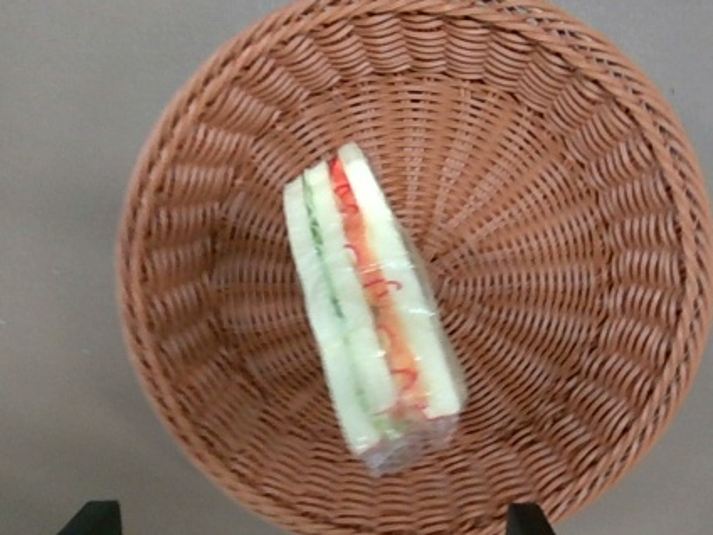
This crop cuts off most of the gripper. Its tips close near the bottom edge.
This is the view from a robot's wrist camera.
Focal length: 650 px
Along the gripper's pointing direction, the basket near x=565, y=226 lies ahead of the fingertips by 20 cm.
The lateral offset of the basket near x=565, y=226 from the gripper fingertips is 12 cm to the right.
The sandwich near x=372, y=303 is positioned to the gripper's right.
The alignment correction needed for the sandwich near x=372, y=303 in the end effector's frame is 1 cm to the right and 3 cm up.
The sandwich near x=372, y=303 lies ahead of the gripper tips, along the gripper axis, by 12 cm.
